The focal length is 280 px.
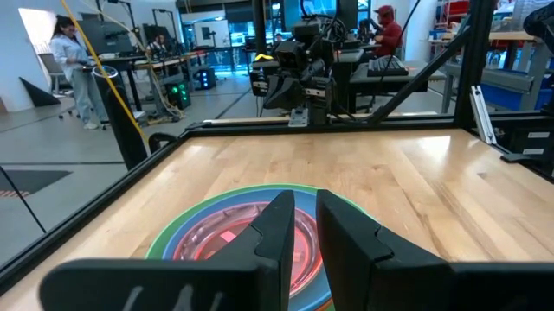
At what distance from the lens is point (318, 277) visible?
0.860 feet

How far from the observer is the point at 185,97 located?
5141 millimetres

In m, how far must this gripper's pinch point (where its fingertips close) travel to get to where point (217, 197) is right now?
0.28

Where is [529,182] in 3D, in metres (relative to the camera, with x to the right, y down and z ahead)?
(0.401, 0.039, 0.445)

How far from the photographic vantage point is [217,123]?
0.85m

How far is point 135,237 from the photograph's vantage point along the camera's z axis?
0.39 meters

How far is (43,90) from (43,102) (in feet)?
0.77

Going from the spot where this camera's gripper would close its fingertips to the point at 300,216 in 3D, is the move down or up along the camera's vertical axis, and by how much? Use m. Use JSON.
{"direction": "down", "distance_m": 0.050}

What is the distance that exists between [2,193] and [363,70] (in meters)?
3.33

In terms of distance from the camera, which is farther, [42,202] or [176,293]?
[42,202]

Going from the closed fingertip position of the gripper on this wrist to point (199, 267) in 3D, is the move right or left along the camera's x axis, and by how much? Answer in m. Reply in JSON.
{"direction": "left", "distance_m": 0.020}

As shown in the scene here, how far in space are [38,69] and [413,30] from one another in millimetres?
6812

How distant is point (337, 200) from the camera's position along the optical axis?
0.307ft

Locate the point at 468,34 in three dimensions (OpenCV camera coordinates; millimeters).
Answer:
(425, -278, 623)

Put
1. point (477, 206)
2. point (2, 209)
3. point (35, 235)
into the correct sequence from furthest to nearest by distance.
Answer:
point (2, 209)
point (35, 235)
point (477, 206)

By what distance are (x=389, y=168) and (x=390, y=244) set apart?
500 mm

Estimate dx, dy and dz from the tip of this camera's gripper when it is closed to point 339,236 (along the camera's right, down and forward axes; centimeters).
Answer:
(0.6, 0.2, -3.4)

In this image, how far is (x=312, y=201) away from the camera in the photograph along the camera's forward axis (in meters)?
0.35

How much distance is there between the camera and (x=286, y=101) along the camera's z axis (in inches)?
21.79

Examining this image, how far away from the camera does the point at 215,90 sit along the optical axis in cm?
603.0

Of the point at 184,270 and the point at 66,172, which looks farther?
the point at 66,172

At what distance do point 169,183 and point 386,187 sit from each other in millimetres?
395

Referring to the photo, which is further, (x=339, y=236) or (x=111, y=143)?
(x=111, y=143)

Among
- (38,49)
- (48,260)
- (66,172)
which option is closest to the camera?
(48,260)

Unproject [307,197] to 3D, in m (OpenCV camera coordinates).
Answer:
(0.036, 0.050, 0.359)

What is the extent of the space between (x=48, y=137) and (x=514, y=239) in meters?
5.35

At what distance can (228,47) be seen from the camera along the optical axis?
511.7cm
